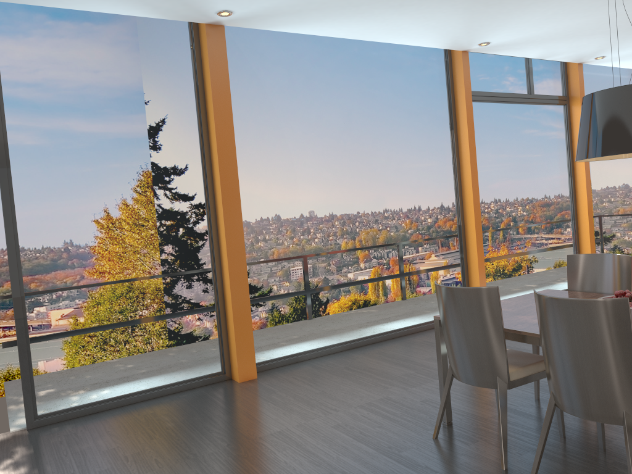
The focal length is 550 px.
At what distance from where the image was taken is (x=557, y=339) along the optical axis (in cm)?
254

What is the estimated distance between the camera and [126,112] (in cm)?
456

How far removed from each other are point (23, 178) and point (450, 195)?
446 centimetres

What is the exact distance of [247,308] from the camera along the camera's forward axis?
4892mm

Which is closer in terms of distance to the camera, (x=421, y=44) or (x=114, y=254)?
(x=114, y=254)

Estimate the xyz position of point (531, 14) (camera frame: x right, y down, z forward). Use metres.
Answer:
(2.06, -2.08, 5.24)

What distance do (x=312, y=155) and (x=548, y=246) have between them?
3833mm

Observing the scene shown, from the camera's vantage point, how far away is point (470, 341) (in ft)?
10.00

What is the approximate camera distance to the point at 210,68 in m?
4.74

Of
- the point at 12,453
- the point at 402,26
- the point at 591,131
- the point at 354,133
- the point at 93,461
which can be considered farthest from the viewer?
the point at 354,133

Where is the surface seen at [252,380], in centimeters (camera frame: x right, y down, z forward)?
(-56, 132, 487)

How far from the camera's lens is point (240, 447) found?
3.48m

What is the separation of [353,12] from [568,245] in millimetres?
4749

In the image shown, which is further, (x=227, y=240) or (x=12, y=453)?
(x=227, y=240)

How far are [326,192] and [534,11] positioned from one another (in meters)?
2.61

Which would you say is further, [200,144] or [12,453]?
[200,144]

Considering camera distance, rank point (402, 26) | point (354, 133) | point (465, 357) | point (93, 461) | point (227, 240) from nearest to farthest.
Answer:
point (465, 357)
point (93, 461)
point (227, 240)
point (402, 26)
point (354, 133)

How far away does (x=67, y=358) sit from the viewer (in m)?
4.30

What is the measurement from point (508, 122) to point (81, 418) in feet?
19.2

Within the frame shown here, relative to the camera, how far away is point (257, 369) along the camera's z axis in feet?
16.8

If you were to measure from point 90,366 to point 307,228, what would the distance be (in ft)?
7.60

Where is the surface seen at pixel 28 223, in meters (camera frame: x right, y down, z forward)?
(-2.19, -0.07, 4.17)

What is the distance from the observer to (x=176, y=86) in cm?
478
